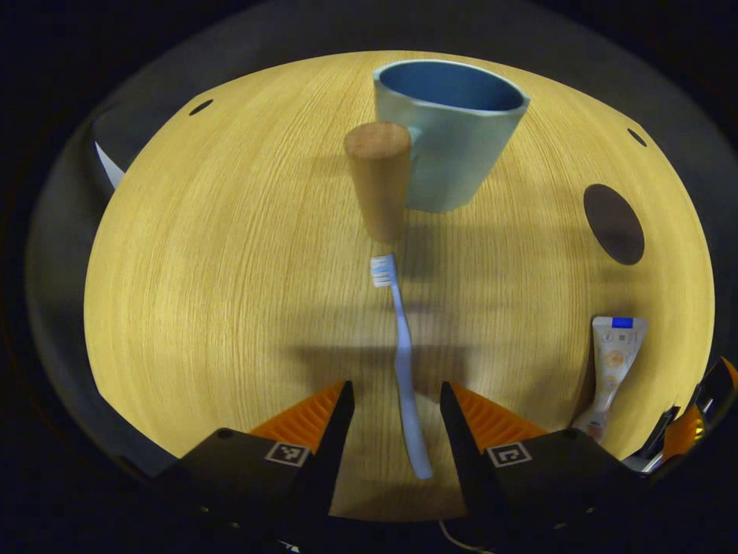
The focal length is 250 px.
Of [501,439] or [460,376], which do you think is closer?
[501,439]

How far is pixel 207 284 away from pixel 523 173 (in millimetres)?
280

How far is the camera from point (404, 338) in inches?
5.64

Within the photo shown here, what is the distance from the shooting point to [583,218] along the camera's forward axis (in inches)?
5.66

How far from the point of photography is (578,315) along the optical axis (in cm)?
13.0

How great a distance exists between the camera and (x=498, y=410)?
87mm

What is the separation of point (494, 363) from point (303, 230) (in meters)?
0.17

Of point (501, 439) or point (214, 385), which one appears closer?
point (501, 439)

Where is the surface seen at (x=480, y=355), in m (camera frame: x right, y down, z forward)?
(0.070, 0.057, 0.136)

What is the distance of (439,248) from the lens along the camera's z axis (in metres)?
0.15

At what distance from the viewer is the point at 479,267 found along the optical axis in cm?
14.8

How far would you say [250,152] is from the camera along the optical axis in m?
0.19

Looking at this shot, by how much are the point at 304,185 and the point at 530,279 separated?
0.18 meters

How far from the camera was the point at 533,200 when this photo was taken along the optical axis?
15.2 cm

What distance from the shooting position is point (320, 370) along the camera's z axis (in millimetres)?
146

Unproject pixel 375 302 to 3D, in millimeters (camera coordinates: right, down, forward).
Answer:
(4, 18, 151)

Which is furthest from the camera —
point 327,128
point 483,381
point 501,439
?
point 327,128

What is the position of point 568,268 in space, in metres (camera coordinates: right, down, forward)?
(0.149, -0.007, 0.138)

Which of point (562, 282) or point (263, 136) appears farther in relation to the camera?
point (263, 136)

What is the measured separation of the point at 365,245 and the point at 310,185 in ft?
0.24

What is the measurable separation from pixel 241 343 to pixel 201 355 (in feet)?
0.17

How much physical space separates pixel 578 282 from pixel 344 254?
7.00 inches

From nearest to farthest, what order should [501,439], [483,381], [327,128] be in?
[501,439] → [483,381] → [327,128]
